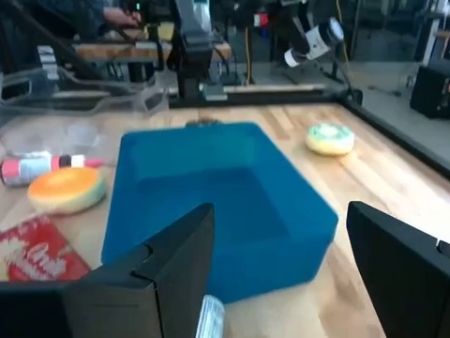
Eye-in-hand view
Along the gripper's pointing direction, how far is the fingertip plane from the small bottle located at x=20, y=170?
26.6 cm.
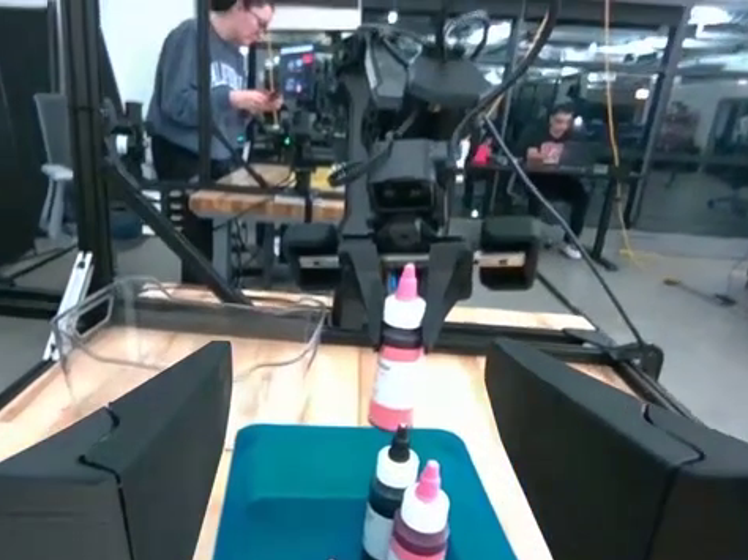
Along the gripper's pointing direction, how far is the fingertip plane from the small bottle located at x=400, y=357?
20.4 cm.
